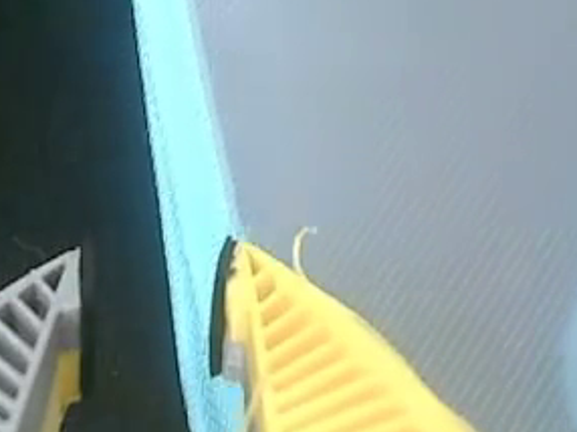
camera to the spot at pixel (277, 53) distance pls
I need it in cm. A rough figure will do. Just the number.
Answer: 21
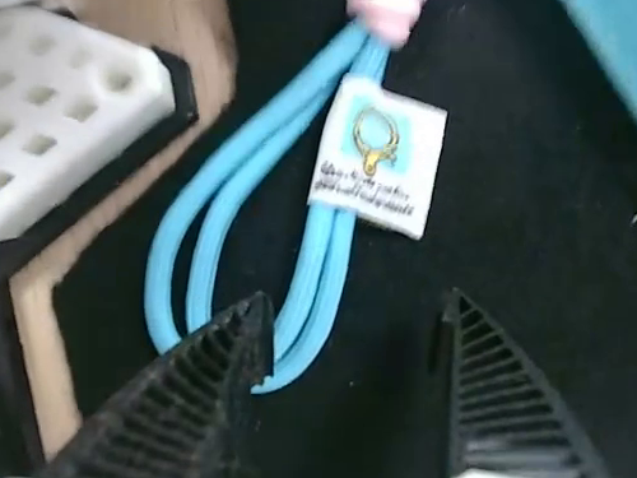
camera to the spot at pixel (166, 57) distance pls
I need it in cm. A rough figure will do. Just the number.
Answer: 13
